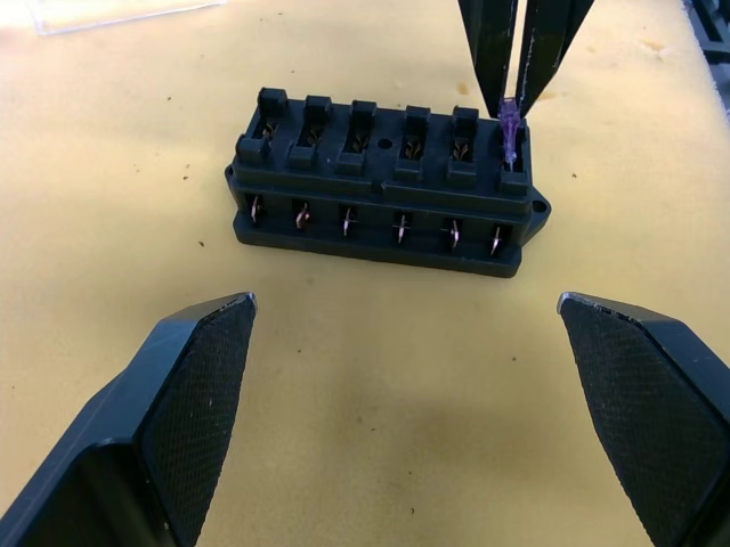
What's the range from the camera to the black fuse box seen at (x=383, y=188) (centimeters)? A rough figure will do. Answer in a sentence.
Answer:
From where the picture was taken, the black fuse box seen at (x=383, y=188) is about 14 cm away.
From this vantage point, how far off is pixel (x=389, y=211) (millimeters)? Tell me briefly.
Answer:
Pixel (x=389, y=211) has a depth from the camera of 141 mm.
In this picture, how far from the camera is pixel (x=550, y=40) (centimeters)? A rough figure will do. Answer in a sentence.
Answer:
Relative to the camera, pixel (x=550, y=40) sits at a depth of 12 cm.
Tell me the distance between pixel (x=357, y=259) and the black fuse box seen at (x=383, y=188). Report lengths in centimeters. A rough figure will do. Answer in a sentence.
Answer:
A straight line from pixel (x=357, y=259) to the black fuse box seen at (x=383, y=188) would be 3 cm long.
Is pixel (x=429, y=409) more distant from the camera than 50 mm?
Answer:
Yep.
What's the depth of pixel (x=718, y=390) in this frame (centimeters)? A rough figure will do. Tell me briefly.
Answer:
The z-distance from the camera to pixel (x=718, y=390) is 6 cm.
